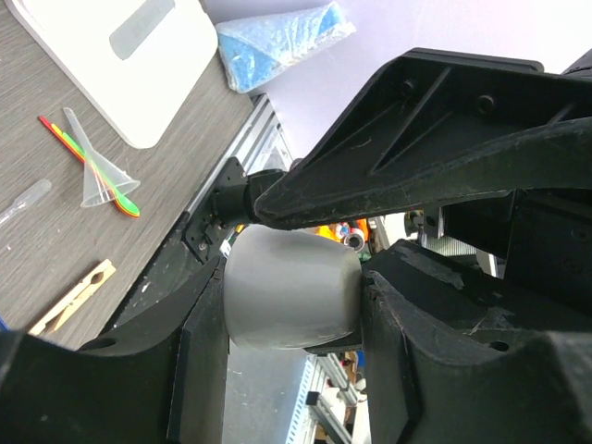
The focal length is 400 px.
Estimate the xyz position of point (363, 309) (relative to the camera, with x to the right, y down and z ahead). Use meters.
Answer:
(0.022, 0.028, 0.130)

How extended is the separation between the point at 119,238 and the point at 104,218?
0.100ft

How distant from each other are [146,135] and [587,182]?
0.50 metres

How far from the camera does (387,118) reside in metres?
0.14

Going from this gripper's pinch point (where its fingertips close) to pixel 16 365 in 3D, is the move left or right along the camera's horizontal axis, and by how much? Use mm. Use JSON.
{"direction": "left", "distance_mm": 27}

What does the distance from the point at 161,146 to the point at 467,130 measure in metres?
0.49

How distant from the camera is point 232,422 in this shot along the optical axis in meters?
0.62

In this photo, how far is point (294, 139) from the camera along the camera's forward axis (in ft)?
2.97

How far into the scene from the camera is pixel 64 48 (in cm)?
41.9

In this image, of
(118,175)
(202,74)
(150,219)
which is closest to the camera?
(118,175)

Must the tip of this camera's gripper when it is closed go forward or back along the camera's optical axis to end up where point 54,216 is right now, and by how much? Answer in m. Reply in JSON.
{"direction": "forward", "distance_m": 0.253}

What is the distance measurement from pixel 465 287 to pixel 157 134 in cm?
46.8

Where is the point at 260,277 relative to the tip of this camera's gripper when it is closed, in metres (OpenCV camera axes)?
(-0.012, -0.002, -0.026)

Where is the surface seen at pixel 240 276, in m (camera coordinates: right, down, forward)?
(-0.017, 0.017, 0.125)

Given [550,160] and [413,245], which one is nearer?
[550,160]

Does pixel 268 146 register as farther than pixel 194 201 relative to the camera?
Yes

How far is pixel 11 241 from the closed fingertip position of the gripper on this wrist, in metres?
0.34

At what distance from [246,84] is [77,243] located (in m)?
0.42

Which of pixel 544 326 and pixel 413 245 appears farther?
pixel 413 245

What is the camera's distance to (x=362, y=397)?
105.2cm

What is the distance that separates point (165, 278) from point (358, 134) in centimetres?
44.6

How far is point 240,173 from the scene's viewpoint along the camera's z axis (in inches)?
27.45

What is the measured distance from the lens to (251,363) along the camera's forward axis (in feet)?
2.23

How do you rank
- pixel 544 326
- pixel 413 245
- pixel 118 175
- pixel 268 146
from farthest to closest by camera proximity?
pixel 268 146 > pixel 118 175 > pixel 413 245 > pixel 544 326

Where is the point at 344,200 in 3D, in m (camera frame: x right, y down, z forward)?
(0.014, -0.006, 0.114)

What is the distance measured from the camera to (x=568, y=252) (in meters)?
0.14

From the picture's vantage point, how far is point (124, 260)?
1.554 ft
